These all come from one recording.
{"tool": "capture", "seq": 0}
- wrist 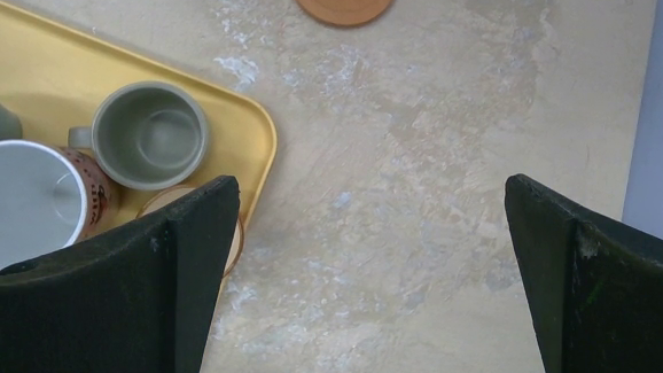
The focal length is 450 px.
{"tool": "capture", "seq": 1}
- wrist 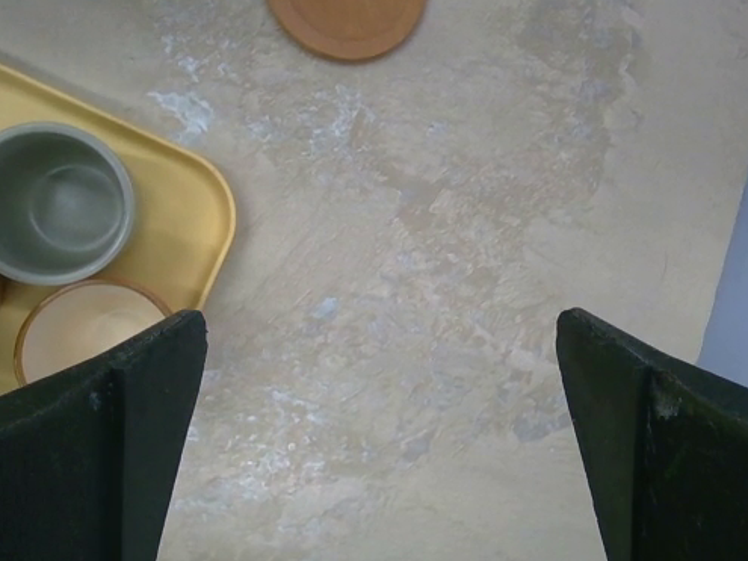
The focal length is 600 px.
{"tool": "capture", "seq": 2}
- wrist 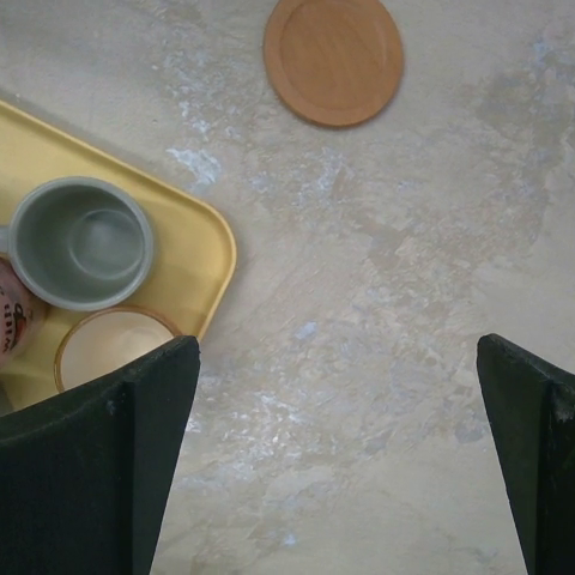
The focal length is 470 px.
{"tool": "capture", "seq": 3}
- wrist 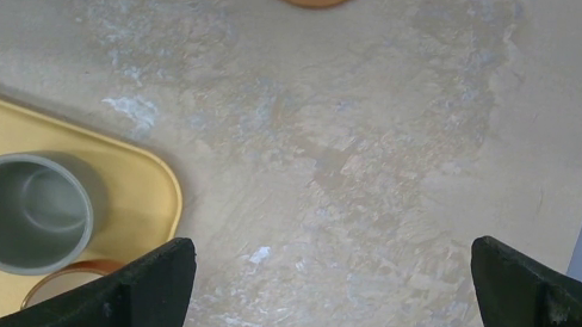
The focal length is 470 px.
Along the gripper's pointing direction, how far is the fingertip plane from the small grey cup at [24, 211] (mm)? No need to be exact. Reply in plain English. The small grey cup at [24, 211] lies ahead of the gripper tips, along the gripper axis, by 89 millimeters.
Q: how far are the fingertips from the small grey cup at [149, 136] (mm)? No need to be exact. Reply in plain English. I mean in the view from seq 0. Distance from the fingertips to the small grey cup at [149, 136]: 226 millimeters.
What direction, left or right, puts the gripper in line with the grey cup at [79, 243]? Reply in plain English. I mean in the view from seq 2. With the gripper as reference, the grey cup at [79, 243] sits to the left.
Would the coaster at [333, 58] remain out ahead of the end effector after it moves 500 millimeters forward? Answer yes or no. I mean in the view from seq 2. no
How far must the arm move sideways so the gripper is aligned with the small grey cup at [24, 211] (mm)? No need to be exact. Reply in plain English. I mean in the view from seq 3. The left-right offset of the small grey cup at [24, 211] with respect to the end effector is 189 millimeters to the left.
